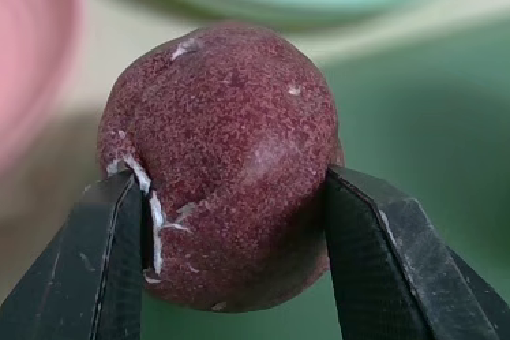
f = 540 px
How wide is the dark red round fruit, so I know how far to open the claw? No need to be exact. Don't use digits. Answer: Four centimetres
Figure out the length of the dark red round fruit. No need to be exact. Don't use digits. Answer: Six centimetres
Quick one: depth of the dark red round fruit? No need to be exact. Don't use digits. Answer: Ten centimetres
